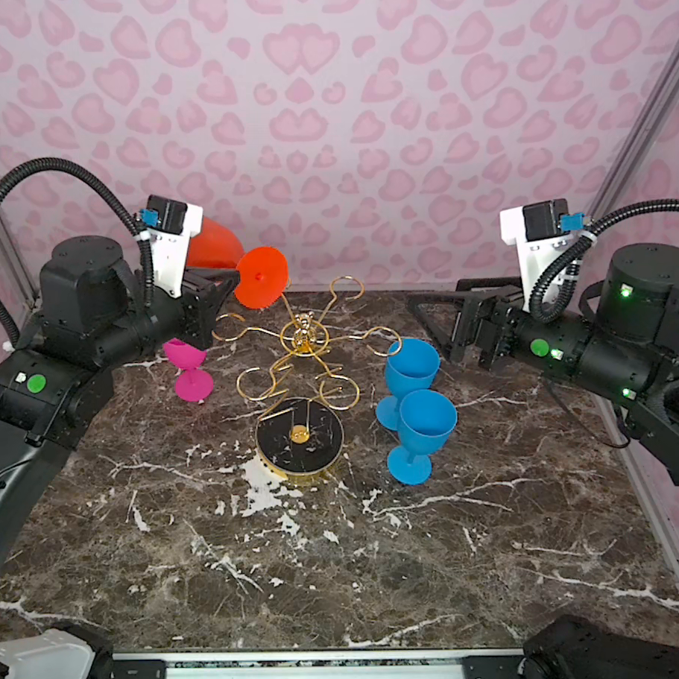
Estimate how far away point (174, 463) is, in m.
0.968
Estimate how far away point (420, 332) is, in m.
1.155
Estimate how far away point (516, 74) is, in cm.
92.1
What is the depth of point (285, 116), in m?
0.969
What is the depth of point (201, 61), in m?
0.901
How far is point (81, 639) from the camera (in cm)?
64.5
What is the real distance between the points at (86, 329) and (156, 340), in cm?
8.8
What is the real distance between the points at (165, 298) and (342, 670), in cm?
58.5
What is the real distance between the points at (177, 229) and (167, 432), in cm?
55.7
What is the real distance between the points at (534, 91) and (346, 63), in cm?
32.2
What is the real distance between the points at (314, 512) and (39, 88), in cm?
83.1
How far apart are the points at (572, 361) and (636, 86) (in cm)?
74.6
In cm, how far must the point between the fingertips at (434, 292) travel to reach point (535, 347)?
12.4
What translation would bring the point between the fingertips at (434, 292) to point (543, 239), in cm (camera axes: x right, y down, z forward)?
5.8, -3.5, -10.9
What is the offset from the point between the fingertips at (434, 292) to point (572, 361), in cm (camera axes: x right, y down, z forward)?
7.8, 6.6, -11.6
